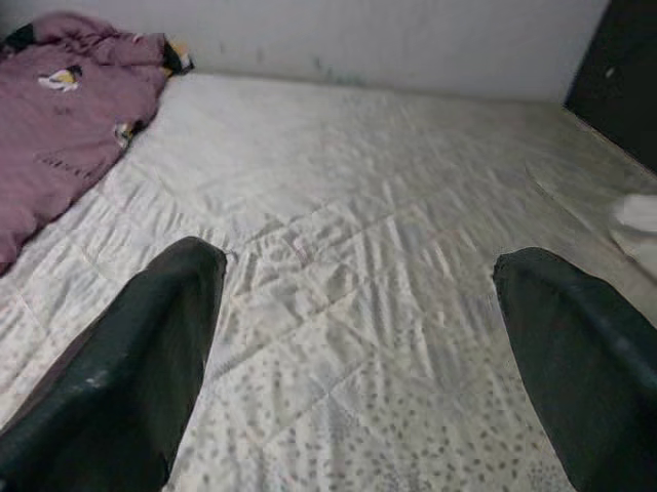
Depth reading at the point at (315, 131)? Use centimetres. Answer in JSON.
Answer: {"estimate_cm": 105.8}
Which is nearer to us in this shot, the point at (271, 339) or the point at (203, 121)? Answer in JSON.
Answer: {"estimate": "point at (271, 339)"}
The point at (468, 448): more than 70 cm from the lens or not? Answer in JSON.
Answer: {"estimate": false}
What is the distance between the point at (186, 304) and the point at (315, 131), measured point to point? Use centimetres. Answer in JSON.
Answer: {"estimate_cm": 102.3}
Determine whether the point at (246, 228) is located at a distance greater than 100 cm from the camera. Answer in JSON.
Answer: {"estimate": false}
Depth reading at the point at (186, 304)? Use centimetres. Answer in JSON.
Answer: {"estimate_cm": 7.6}
what is distance between the point at (203, 121) and the point at (271, 339)
Use centimetres. Answer in JSON.
Answer: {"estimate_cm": 70.4}
